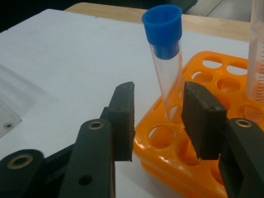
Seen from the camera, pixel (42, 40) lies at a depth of 39 centimeters.
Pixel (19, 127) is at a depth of 23 centimeters.
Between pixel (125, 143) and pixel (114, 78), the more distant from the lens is pixel (114, 78).
